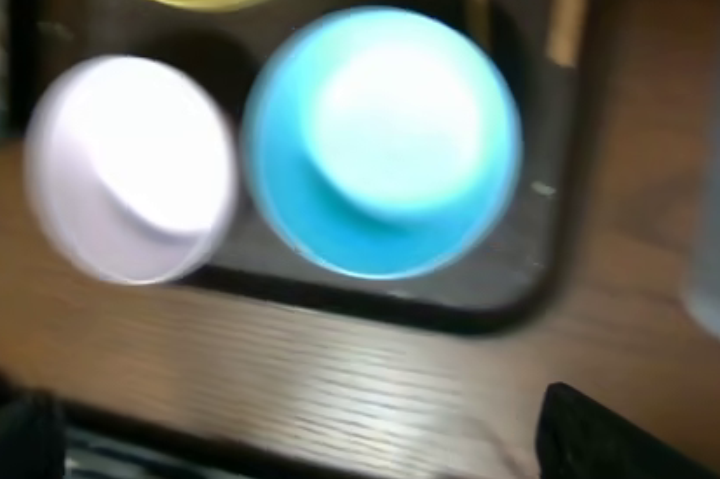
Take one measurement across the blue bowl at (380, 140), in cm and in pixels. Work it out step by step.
Real span ≈ 11.9 cm
Opposite edges: (374, 8), (393, 277)
Span in the image = √((393 - 374)² + (277 - 8)²) = 270 px
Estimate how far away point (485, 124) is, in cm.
26.2
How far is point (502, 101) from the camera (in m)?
0.23
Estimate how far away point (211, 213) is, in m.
0.33
